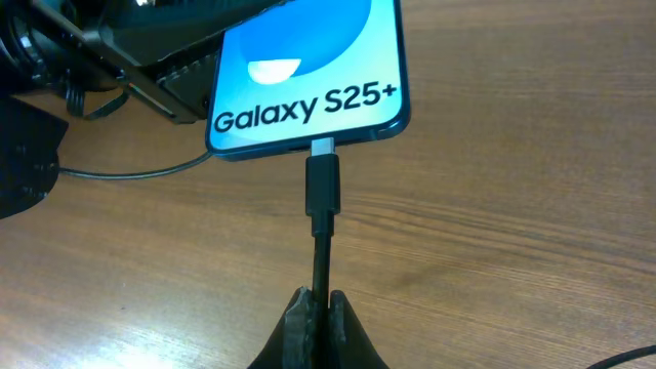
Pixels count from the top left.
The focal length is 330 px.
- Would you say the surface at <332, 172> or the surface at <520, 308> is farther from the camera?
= surface at <520, 308>
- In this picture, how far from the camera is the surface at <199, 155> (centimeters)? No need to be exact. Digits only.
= 48
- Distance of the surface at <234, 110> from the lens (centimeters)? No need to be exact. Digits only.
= 13
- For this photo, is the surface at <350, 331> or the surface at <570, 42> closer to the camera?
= surface at <350, 331>
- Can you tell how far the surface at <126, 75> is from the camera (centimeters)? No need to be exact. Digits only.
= 16
